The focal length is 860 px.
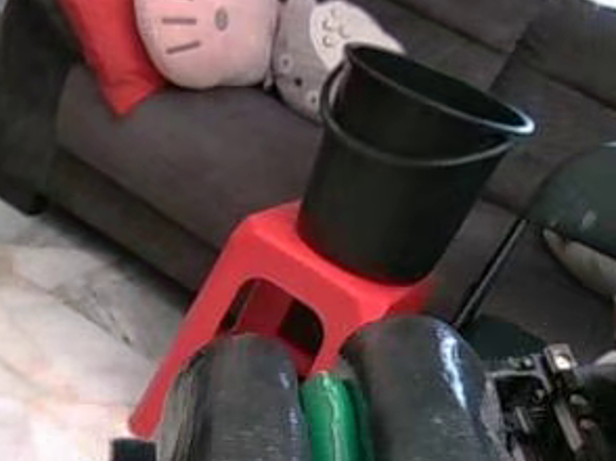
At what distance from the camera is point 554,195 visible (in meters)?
1.349

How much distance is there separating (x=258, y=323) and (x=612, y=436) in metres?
1.308

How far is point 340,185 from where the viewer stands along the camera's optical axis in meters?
1.256

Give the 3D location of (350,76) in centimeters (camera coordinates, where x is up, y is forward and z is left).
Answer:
(21.3, 123.1, -5.9)

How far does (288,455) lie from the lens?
6.8cm

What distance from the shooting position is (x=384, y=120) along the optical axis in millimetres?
1180

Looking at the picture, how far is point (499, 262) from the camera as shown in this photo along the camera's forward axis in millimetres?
1352

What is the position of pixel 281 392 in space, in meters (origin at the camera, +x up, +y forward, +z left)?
(-0.015, 0.077, 0.002)

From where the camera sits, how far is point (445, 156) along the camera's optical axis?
1.171 metres

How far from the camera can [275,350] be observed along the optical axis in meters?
0.089

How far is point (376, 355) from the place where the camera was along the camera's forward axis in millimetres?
84

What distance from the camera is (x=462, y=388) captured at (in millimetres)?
78

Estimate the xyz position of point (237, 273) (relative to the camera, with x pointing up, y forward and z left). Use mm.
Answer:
(-70, 1335, 111)
